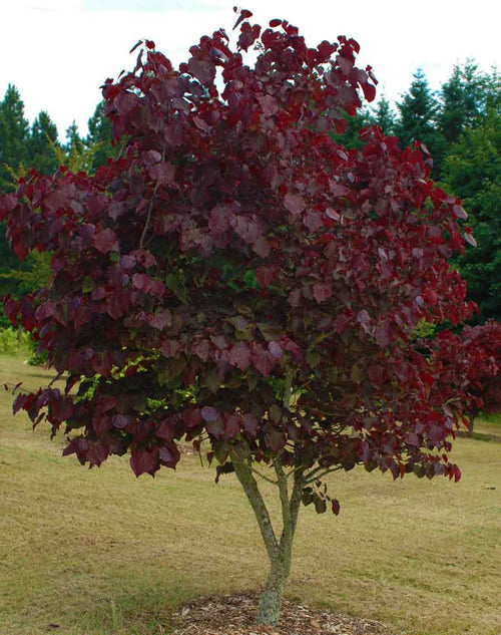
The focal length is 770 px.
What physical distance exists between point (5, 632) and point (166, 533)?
2203 mm

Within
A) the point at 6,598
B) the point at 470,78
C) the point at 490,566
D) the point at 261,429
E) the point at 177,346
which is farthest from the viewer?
the point at 470,78

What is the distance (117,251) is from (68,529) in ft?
11.9

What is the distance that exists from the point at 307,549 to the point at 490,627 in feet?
5.85

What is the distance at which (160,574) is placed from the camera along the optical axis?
503 cm

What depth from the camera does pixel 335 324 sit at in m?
3.08

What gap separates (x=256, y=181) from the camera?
3.29m

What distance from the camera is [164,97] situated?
3.04 m

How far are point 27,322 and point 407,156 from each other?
1824 millimetres

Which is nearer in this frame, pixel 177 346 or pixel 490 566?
pixel 177 346

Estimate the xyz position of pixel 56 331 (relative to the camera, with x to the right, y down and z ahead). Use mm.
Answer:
(-820, 59, 3242)

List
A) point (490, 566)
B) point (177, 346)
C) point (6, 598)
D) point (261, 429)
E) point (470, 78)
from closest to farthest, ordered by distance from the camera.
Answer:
point (177, 346)
point (261, 429)
point (6, 598)
point (490, 566)
point (470, 78)

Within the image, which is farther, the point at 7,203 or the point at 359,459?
the point at 359,459

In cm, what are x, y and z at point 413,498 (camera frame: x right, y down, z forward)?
(169, 188, 798)

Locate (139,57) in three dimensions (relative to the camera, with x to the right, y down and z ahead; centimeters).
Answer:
(-46, -107, 318)

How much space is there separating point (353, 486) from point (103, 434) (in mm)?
5661

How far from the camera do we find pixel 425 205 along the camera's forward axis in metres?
3.55

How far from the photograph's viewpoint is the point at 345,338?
124 inches

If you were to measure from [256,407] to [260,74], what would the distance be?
1.47m

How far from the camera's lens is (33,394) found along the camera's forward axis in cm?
350

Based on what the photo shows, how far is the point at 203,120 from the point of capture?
10.4 feet

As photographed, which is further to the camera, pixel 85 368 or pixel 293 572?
pixel 293 572

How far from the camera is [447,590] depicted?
501 centimetres
